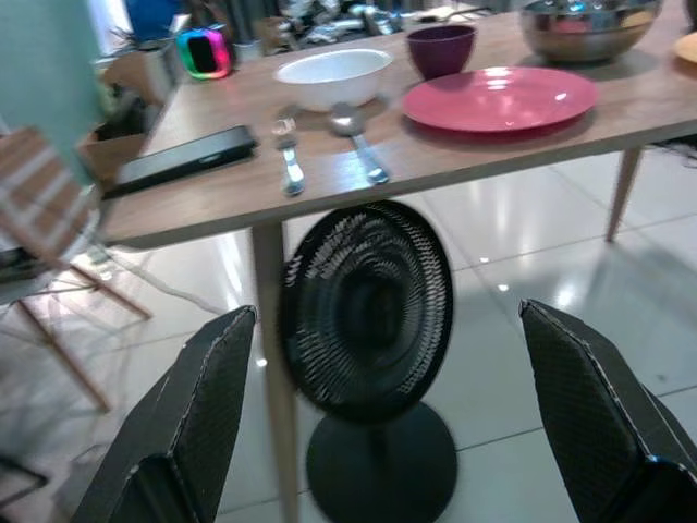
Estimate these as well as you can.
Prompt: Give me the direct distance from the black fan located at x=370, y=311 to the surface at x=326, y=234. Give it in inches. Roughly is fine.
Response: The direct distance between the black fan located at x=370, y=311 and the surface at x=326, y=234 works out to 5 inches.

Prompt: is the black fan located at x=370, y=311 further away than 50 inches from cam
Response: No

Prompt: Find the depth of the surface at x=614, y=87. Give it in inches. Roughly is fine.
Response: In camera coordinates, the surface at x=614, y=87 has a depth of 20 inches.

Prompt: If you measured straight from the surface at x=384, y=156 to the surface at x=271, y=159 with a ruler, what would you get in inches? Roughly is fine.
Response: The Euclidean distance from the surface at x=384, y=156 to the surface at x=271, y=159 measures 5 inches.

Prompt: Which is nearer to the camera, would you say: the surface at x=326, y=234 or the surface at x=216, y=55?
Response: From the camera's viewpoint, the closer of the surface at x=326, y=234 and the surface at x=216, y=55 is the surface at x=326, y=234.

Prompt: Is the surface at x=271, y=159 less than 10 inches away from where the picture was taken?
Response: No

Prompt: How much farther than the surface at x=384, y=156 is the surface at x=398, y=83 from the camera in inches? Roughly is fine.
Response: Behind the surface at x=384, y=156, at a greater camera distance, sits the surface at x=398, y=83, by 7 inches.

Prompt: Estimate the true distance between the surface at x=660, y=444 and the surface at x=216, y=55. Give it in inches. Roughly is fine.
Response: The distance from the surface at x=660, y=444 to the surface at x=216, y=55 is 35 inches.

